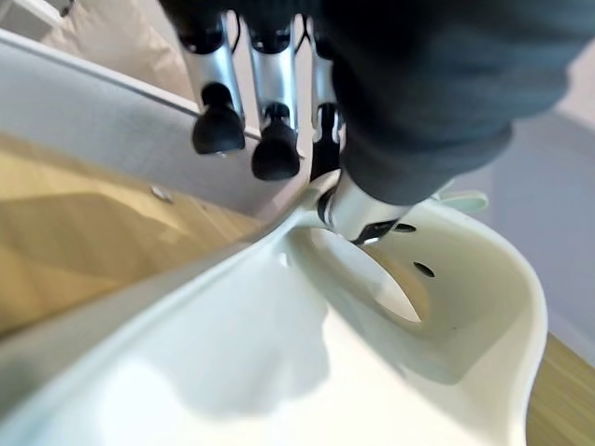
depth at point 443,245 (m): 0.165
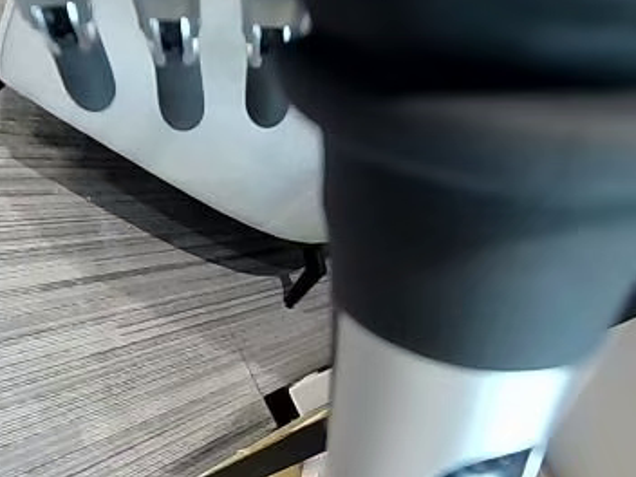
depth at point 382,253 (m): 0.072
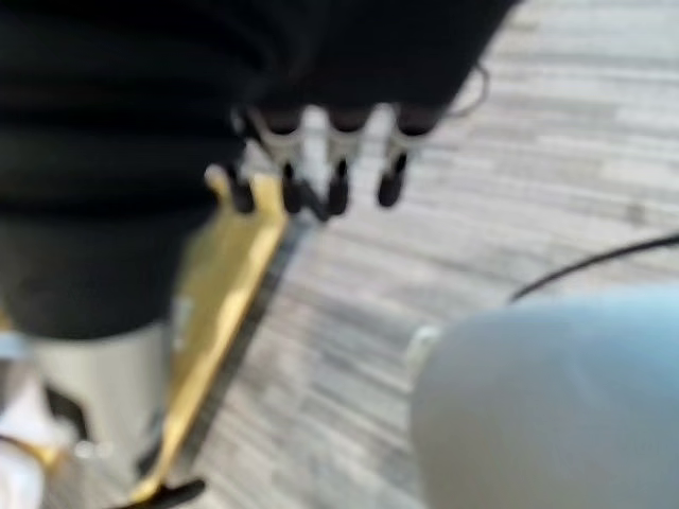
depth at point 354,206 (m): 0.661
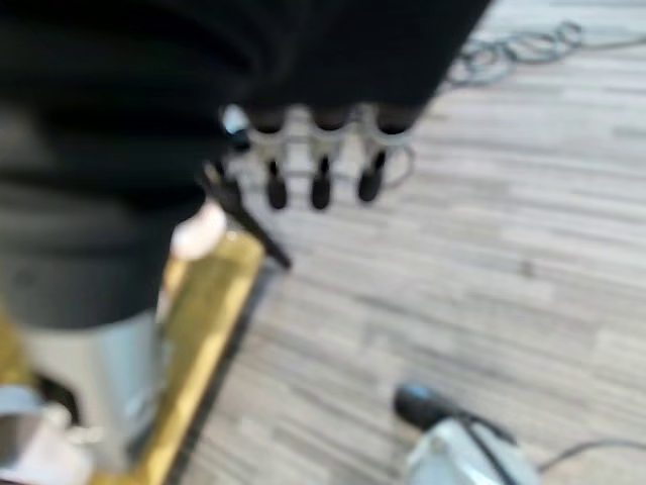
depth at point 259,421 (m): 0.636
